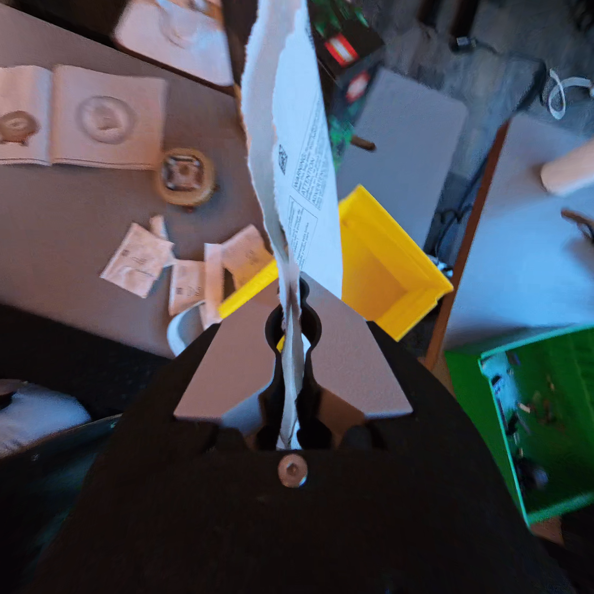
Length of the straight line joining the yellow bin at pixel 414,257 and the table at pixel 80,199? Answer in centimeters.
Approx. 58.0 cm

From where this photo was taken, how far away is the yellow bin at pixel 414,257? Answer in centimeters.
Approx. 39.1 cm

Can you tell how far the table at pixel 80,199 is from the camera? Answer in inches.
Approx. 17.4 in

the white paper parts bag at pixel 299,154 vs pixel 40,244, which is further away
Pixel 40,244

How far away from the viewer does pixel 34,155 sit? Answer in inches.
Approx. 17.1 in

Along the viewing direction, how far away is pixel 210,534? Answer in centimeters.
Approx. 4.2 cm

